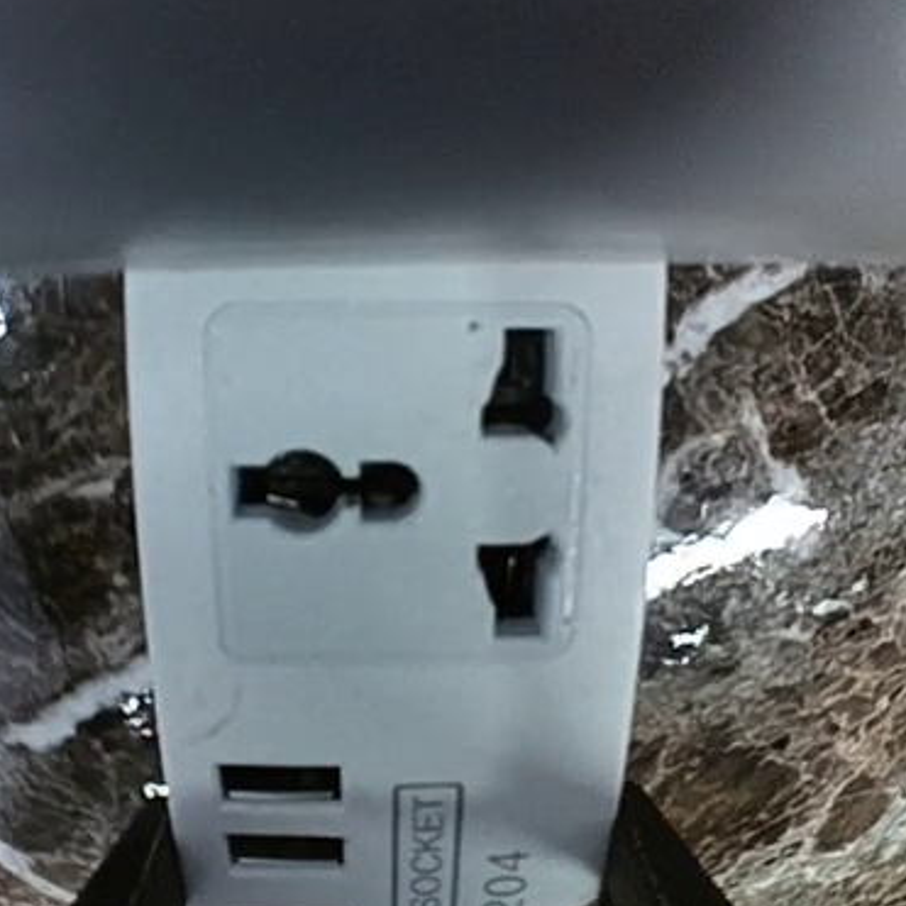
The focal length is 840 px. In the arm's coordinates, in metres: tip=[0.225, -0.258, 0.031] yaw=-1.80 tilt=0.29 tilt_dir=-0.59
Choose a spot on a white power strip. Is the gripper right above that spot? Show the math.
White power strip: pixel (394, 462)
Where the gripper would land: (402, 837)
Error right in the picture ≈ -0.001 m
Error up in the picture ≈ 0.050 m
Picture right, in the arm's axes = (cos(yaw), sin(yaw)) = (cos(-1.80), sin(-1.80)) = (-0.227, -0.974)
Picture up, in the arm's axes = (-sin(yaw), cos(yaw)) = (0.974, -0.227)
Move = error right × picture right + error up × picture up = -0.001 × (-0.227, -0.974) + 0.050 × (0.974, -0.227) = (0.049, -0.010) m
Goal = tip + move = (0.225, -0.258) + (0.049, -0.010) = (0.274, -0.268) m
Length of the move = √(0.049² + (-0.010)²) = 0.050 m
Lined up (within 0.02 m)? 0.050 ≥ 0.02, so no
